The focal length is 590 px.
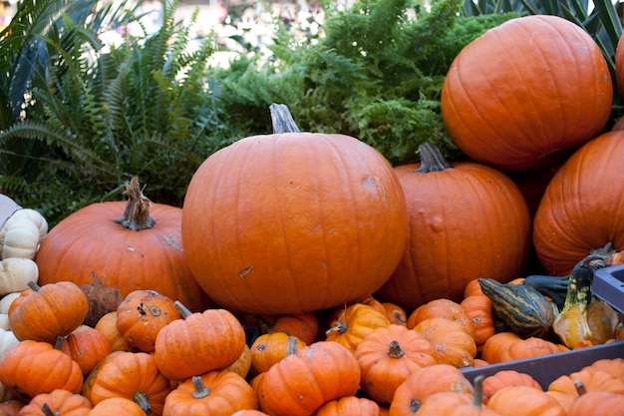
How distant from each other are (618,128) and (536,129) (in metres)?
0.43

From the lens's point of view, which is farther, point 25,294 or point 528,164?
point 528,164

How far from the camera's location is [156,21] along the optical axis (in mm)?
8242

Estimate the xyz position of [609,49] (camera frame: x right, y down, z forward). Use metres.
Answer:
(1.70, -0.91, 3.39)

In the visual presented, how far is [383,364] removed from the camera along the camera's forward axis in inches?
68.2

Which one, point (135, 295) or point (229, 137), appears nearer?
point (135, 295)

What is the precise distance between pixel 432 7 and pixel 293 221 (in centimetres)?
154

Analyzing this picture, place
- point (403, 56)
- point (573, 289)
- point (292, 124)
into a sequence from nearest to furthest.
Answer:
point (573, 289), point (292, 124), point (403, 56)

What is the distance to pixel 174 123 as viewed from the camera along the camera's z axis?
3201mm

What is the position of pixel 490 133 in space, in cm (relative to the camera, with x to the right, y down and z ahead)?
(82, -34, 272)

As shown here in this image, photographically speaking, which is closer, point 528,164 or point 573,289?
point 573,289

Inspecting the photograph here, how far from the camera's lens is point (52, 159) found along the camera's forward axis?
3336 mm

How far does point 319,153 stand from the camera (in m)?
2.29

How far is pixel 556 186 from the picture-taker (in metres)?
2.69

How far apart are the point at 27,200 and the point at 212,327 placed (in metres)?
1.98

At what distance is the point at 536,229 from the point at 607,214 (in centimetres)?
35

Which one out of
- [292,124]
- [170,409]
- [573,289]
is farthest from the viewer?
[292,124]

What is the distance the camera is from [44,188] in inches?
127

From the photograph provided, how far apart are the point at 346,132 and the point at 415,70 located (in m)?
0.50

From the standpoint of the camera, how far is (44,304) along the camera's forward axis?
186cm

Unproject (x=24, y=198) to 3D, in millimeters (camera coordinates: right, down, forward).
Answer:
(-1578, -55, 3250)

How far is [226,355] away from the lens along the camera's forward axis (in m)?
1.77

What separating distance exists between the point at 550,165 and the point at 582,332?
1183mm
